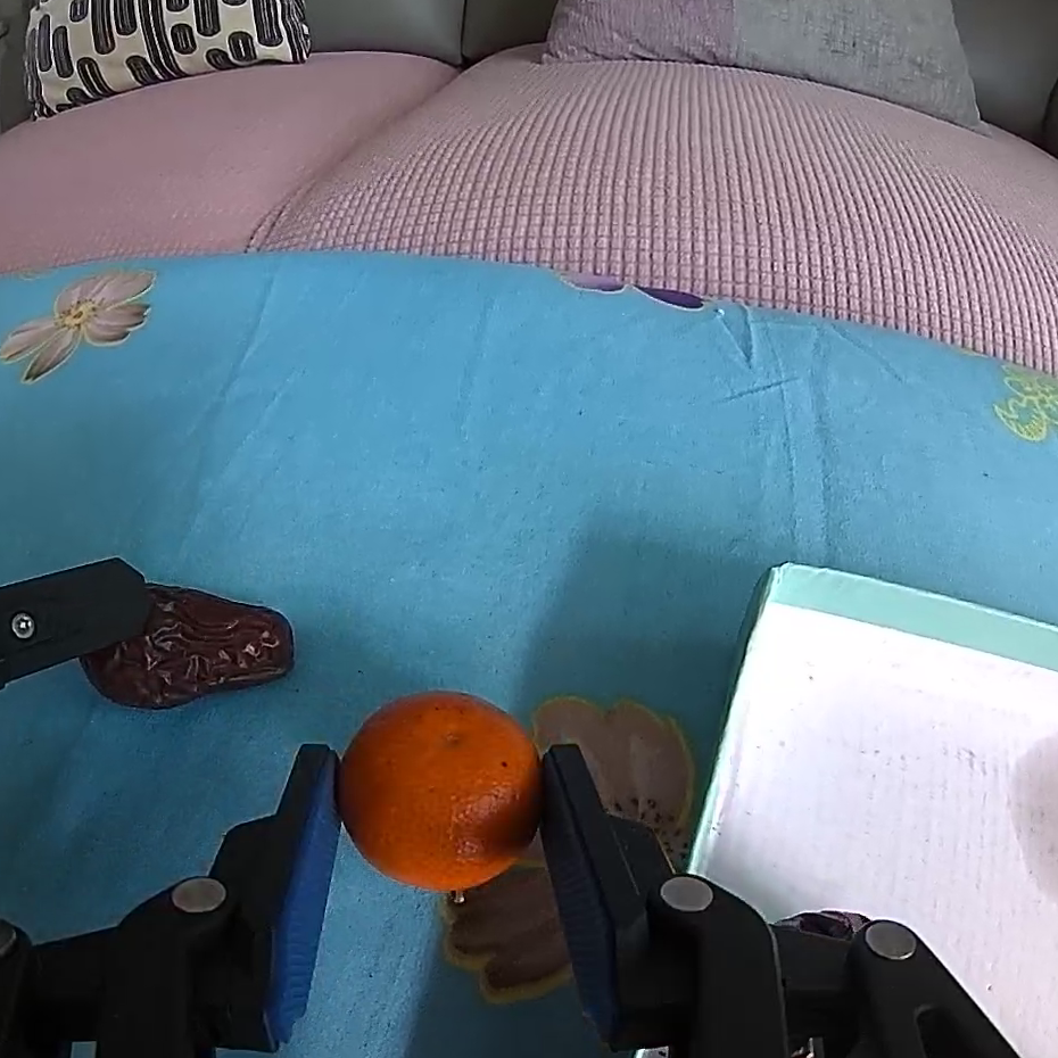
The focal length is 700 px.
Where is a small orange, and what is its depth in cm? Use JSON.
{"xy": [438, 796], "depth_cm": 10.6}
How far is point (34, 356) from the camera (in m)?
0.273
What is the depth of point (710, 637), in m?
0.164
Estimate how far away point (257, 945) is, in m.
0.070
